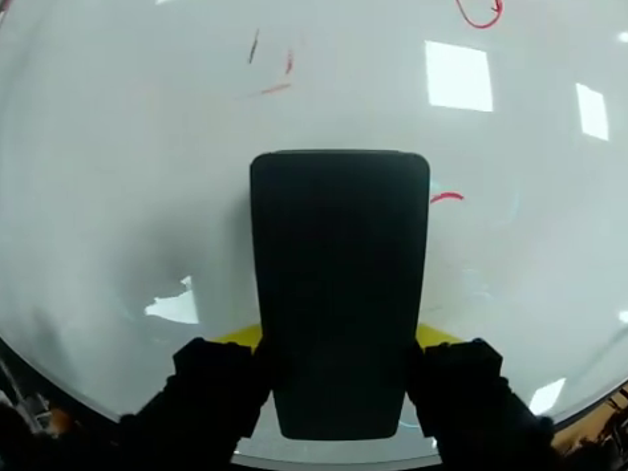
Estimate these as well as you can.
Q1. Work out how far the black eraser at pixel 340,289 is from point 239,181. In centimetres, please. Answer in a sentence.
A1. They're about 5.8 cm apart.

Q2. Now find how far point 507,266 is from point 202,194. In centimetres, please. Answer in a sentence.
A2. That's roughly 14.0 cm.

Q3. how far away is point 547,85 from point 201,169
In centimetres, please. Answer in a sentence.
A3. I get 17.2 cm.

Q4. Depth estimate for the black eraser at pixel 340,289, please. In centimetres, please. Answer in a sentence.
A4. The depth is 8.0 cm.

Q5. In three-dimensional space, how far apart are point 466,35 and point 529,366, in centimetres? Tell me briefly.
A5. Estimated: 18.8 cm.

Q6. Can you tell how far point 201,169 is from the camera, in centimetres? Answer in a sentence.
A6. The camera is 10.6 cm from point 201,169.

